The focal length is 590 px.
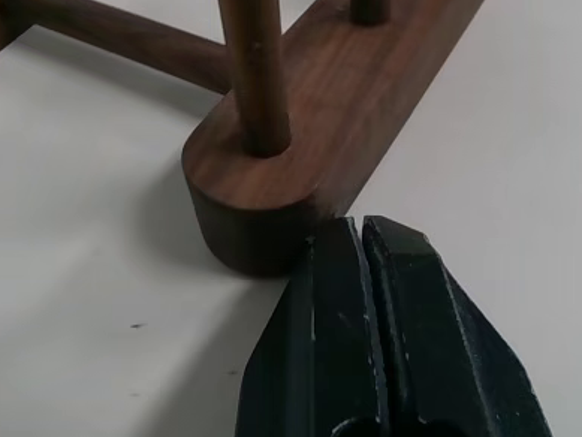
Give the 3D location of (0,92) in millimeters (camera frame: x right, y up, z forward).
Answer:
(-66, 29, 135)

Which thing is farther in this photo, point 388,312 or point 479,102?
point 479,102

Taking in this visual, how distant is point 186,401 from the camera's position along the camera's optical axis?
91mm

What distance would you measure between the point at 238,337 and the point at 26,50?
9.4 cm

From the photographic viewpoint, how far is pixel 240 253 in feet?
0.323

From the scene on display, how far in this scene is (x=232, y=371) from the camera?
3.70 inches

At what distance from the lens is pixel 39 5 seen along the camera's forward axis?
13.5cm

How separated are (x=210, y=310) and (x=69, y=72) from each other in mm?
73

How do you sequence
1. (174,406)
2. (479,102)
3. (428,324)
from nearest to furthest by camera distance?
(428,324) → (174,406) → (479,102)

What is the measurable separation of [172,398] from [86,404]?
0.013 meters

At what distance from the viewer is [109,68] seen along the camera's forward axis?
13.7 centimetres

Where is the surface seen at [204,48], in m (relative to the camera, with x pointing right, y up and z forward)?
(-0.018, 0.035, 0.120)

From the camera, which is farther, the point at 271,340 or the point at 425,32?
the point at 425,32

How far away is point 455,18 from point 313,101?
0.155 feet

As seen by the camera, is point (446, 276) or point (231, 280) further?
point (231, 280)

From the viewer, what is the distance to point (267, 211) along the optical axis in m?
0.088

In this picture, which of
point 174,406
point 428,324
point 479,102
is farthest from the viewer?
point 479,102

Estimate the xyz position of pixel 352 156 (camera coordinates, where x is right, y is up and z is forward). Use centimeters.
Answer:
(1.0, 1.0, 9.8)

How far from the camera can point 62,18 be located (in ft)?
0.438

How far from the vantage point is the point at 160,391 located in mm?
92

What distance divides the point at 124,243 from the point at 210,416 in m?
0.036

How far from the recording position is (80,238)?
0.357 ft

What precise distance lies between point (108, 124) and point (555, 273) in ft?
0.303
